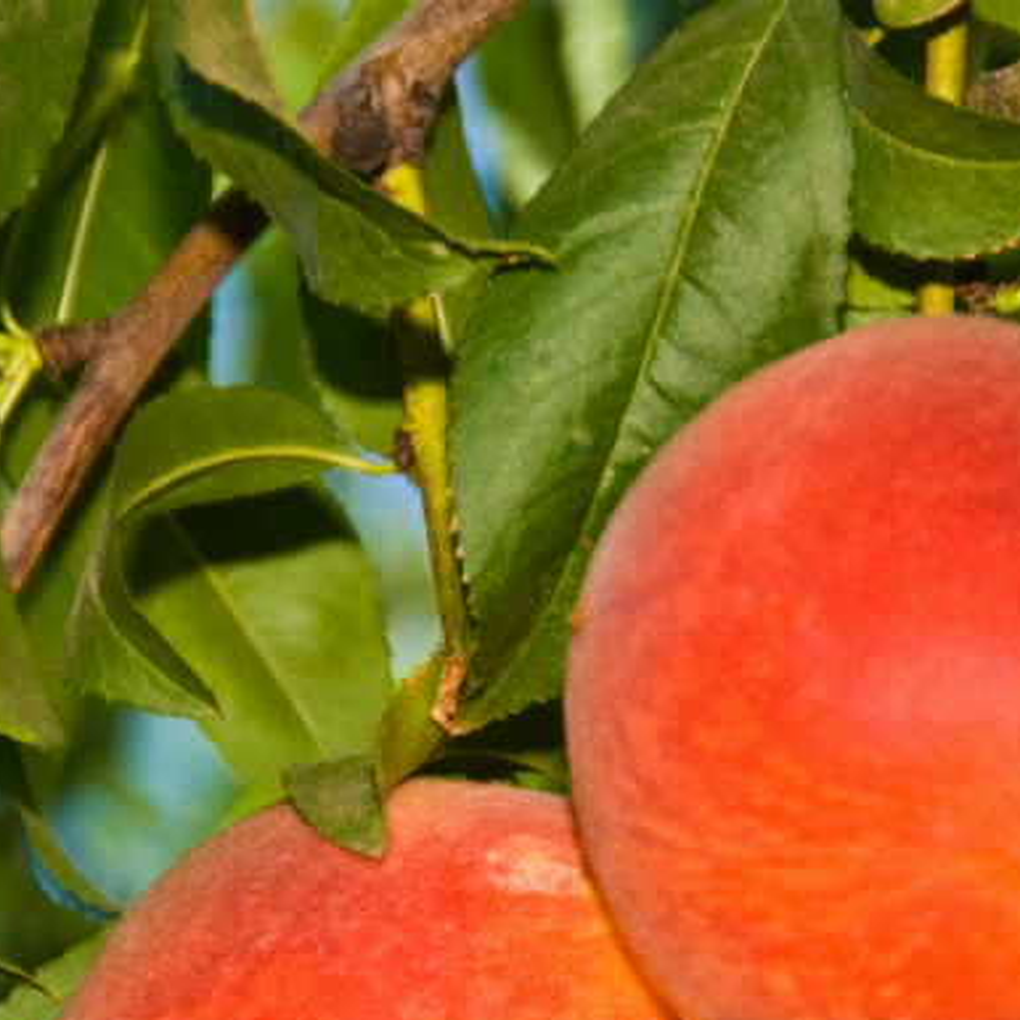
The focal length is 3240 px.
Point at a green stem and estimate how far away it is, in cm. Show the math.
Location: (430, 427)
Endpoints: (404, 168), (462, 666)
Span in the image = √((462 - 404)² + (666 - 168)²) = 501 px
Physical span ≈ 5.6 cm
Distance = focal length × physical span / span in the image = 3240 × 5.6 / 501 = 36.2 cm
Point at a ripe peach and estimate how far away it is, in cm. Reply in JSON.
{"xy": [894, 745], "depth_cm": 28.6}
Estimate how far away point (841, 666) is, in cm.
28.8
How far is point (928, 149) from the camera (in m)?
0.334
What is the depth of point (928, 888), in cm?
29.1
